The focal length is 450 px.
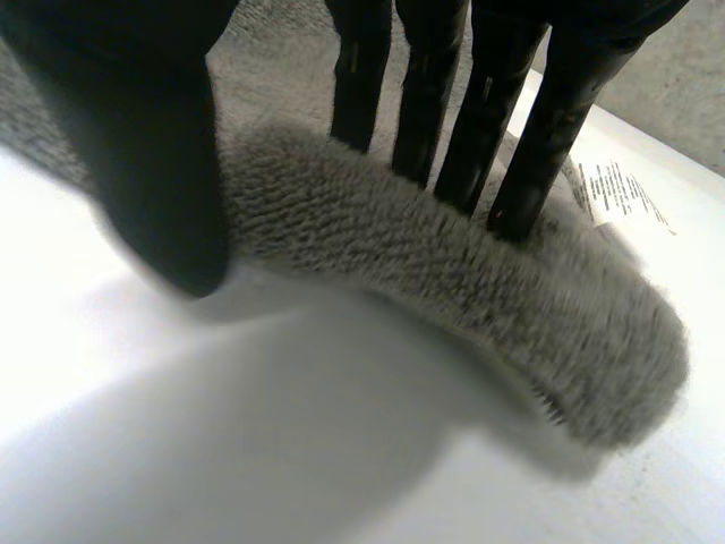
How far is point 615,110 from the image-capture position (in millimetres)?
585

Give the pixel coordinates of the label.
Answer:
(617, 186)

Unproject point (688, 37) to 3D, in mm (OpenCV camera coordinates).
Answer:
(386, -270, 519)

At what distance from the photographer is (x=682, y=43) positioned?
52.3 centimetres

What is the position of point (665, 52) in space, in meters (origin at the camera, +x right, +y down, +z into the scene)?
(0.372, -0.262, 0.536)

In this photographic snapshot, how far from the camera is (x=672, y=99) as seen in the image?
543mm

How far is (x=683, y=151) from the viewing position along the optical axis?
54.7 cm

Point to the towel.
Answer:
(454, 261)

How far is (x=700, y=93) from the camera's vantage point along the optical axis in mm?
524

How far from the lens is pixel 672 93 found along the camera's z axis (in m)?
0.54

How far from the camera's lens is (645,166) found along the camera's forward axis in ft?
1.55

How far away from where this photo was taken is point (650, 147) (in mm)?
527
